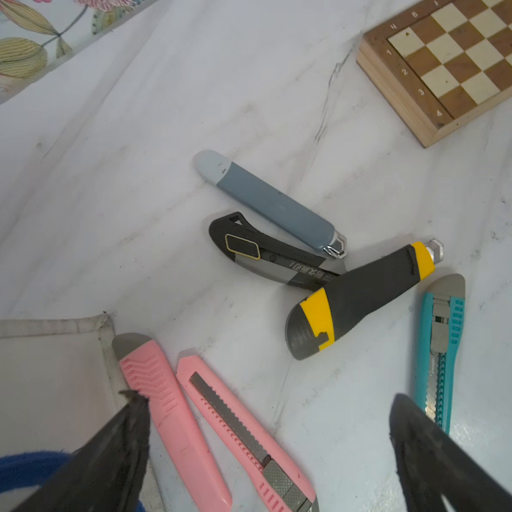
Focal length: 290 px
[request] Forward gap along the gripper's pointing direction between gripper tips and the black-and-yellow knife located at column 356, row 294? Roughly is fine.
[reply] 13 centimeters
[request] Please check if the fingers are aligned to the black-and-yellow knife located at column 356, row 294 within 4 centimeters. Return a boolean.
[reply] false
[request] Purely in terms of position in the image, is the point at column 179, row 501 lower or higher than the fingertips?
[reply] lower
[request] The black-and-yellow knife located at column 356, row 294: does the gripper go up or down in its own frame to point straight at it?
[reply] down
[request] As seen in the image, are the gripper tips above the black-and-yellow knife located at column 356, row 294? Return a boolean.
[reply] false
